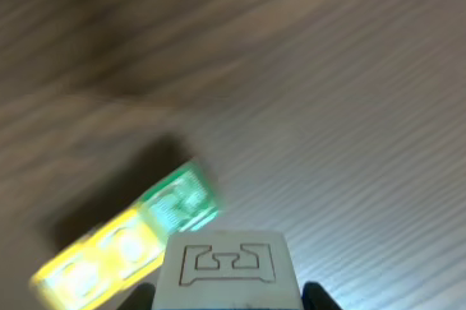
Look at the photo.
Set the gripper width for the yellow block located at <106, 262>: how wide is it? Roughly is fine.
Around 0.03 metres
